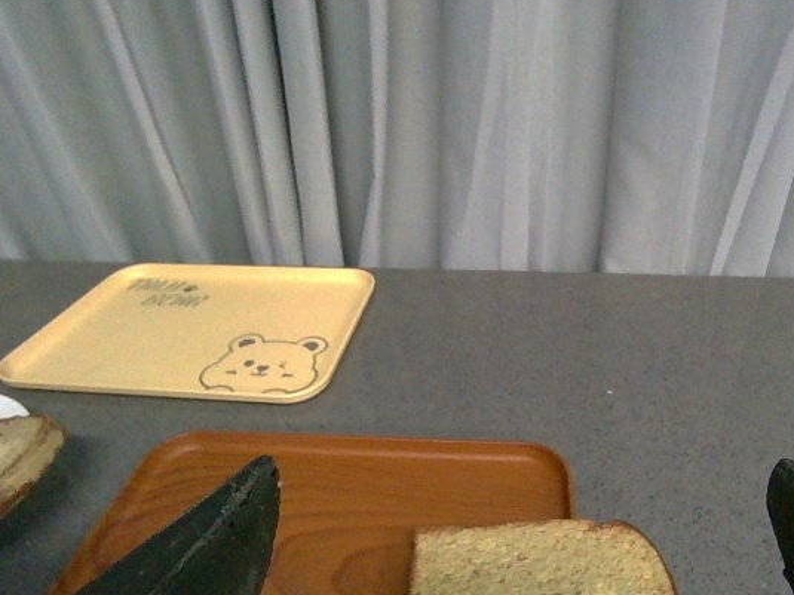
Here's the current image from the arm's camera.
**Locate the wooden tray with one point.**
343,500

